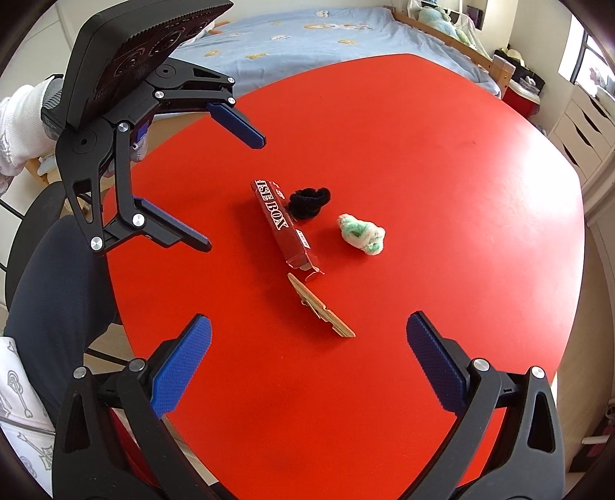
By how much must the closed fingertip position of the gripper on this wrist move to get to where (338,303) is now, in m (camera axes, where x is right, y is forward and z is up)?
(0.020, 0.029, -0.001)

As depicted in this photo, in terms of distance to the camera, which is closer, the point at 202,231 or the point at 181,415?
the point at 181,415

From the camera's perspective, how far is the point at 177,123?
20.82 inches

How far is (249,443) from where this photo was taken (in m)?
0.116

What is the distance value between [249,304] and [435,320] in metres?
0.135

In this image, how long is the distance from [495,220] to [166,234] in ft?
0.906

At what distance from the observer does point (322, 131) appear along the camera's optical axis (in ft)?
0.794

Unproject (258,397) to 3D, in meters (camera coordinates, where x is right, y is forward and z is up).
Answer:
(-0.033, 0.131, -0.097)

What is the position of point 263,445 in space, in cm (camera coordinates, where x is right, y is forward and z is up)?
(-2.9, 11.5, -13.0)

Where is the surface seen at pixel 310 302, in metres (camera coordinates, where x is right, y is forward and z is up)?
(0.002, 0.148, -0.033)

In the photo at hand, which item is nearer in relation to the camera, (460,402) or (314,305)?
(460,402)

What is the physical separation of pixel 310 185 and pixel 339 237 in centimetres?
5.8

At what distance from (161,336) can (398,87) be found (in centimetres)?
44.3

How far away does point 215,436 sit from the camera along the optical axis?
11.7 centimetres

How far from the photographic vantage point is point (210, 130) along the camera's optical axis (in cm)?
25.8

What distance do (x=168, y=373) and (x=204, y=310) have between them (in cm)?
9.6

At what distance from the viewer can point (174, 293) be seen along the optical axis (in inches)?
6.52

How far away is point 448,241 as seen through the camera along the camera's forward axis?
17.5 centimetres

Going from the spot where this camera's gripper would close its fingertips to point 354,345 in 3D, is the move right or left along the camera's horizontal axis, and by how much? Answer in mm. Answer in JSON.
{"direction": "right", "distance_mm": 30}

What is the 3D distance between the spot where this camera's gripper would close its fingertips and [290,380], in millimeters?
50

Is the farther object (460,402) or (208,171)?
(208,171)

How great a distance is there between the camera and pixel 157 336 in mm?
150

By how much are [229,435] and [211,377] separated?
4.5 centimetres

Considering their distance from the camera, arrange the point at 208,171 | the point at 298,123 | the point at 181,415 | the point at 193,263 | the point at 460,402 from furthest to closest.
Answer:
the point at 298,123, the point at 208,171, the point at 193,263, the point at 181,415, the point at 460,402

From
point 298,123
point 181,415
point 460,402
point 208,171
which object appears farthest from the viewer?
point 298,123

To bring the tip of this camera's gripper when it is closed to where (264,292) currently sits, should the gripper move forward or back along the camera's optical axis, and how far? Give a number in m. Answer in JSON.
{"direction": "forward", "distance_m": 0.035}

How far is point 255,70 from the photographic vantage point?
1.523 ft
